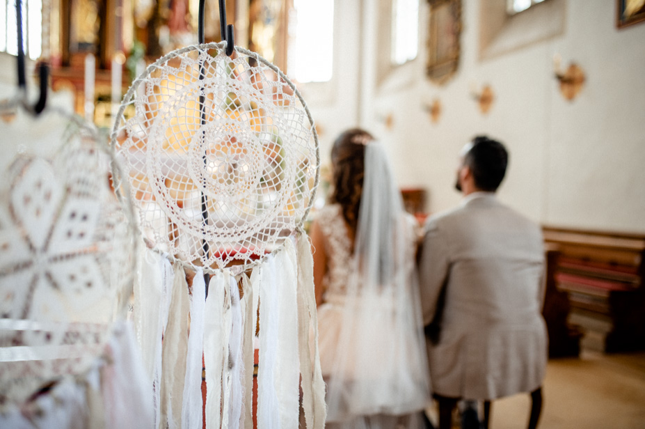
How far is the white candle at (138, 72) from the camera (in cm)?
393.6
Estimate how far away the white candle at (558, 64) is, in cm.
443.8
